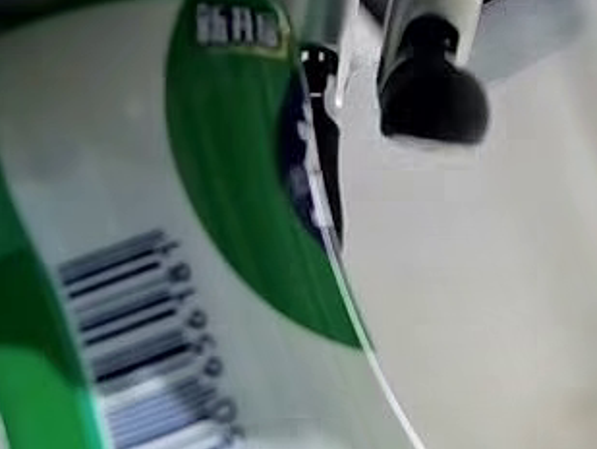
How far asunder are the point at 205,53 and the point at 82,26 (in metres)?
0.013

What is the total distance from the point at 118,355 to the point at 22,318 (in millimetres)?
11

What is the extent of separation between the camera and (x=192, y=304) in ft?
0.208

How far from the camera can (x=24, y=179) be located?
0.200 feet

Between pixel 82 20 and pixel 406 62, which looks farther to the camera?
pixel 406 62

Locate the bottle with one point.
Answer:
(178,347)

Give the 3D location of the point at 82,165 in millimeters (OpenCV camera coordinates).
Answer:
(-22, -6, 62)

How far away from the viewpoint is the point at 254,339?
6.5 centimetres

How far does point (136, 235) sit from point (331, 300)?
0.024 metres

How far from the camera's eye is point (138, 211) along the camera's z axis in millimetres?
63

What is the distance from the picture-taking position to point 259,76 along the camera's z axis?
2.68 inches

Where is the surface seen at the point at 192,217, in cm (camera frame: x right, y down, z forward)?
(-1.1, -0.1, 6.4)

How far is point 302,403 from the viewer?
6.5 centimetres

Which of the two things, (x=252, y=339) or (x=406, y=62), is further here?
(x=406, y=62)

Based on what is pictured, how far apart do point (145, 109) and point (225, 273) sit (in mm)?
19

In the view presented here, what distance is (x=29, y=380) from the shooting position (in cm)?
6.2

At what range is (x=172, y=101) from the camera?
63 millimetres
